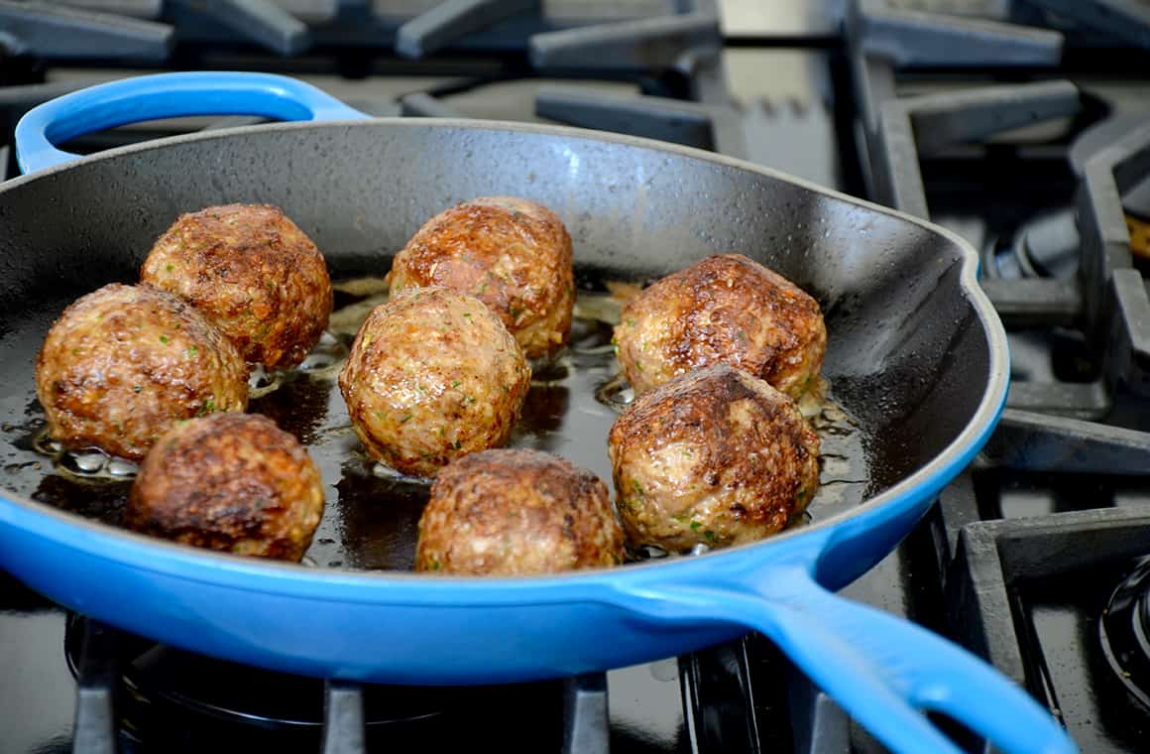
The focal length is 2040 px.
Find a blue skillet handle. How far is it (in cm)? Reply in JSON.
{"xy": [167, 106], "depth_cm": 62.4}
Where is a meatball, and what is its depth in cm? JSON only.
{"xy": [135, 368], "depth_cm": 51.1}
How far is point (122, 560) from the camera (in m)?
0.423
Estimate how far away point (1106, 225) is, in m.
0.638
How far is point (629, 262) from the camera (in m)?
0.634
